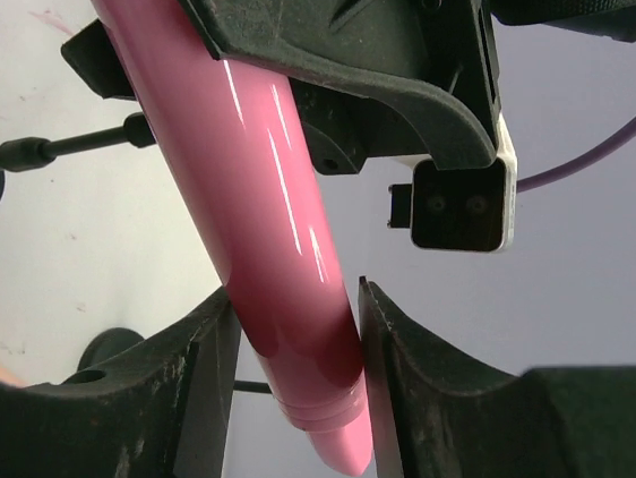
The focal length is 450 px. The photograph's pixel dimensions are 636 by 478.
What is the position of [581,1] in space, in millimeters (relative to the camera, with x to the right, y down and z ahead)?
(103, -93, 171)

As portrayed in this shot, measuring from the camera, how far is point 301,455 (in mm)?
733

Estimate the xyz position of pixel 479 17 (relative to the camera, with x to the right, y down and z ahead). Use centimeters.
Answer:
(4.9, -6.7, 13.2)

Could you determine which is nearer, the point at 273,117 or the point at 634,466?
the point at 634,466

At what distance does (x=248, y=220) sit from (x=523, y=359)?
2.162 ft

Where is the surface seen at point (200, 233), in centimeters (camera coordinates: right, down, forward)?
(-2.9, -0.1, 10.8)

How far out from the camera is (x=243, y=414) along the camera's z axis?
78.9 cm

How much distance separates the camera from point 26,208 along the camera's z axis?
46.6 centimetres

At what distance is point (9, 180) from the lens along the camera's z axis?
45.1 cm

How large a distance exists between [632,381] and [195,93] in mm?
79

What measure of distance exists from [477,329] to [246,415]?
423 millimetres

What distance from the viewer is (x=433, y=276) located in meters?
0.721

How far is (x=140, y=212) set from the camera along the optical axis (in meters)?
0.614

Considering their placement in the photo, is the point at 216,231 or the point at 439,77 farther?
the point at 439,77

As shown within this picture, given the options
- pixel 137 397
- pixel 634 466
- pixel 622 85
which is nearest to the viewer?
pixel 634 466

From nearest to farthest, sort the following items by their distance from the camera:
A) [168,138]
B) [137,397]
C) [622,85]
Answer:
[137,397], [168,138], [622,85]

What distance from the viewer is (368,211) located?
789mm

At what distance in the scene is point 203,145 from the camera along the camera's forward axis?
90mm

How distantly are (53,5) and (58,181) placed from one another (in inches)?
8.08

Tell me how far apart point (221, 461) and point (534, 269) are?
654mm

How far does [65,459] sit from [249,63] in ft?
0.234

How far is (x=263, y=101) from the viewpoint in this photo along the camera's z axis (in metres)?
0.091

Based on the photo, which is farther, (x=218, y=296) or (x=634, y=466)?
(x=218, y=296)
